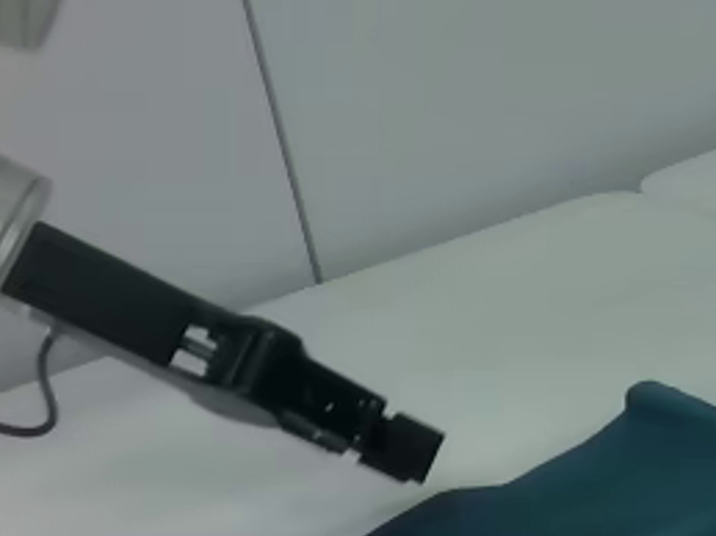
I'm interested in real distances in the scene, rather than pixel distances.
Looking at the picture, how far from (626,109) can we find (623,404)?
0.343 meters

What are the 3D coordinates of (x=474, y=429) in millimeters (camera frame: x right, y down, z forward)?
(45, 64, 654)

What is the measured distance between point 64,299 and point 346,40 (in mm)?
432

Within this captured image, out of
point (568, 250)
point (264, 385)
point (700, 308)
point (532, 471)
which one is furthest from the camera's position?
point (568, 250)

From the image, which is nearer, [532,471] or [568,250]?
[532,471]

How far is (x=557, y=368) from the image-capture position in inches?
27.28

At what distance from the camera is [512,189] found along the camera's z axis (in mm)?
933

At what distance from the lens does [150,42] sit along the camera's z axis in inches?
33.23

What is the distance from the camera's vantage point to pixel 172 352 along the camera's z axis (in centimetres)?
48.3

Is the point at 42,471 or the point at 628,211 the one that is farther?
the point at 628,211

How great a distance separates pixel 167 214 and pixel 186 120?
4.9 cm

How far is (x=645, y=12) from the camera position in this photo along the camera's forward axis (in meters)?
0.939

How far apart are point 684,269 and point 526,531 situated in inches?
10.08

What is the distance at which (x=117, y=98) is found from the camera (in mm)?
845

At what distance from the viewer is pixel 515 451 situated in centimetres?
62.3

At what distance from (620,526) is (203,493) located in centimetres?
18.9

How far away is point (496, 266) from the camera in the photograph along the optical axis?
844 mm

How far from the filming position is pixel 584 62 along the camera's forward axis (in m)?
0.933

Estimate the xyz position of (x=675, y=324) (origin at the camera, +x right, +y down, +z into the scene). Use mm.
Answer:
(136, 24, 708)

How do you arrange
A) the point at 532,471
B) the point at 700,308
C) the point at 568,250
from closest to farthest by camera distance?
1. the point at 532,471
2. the point at 700,308
3. the point at 568,250

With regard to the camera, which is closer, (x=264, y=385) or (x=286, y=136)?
(x=264, y=385)

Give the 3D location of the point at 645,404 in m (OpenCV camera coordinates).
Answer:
(0.106, 0.051, 0.613)

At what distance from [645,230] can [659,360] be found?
0.590 ft
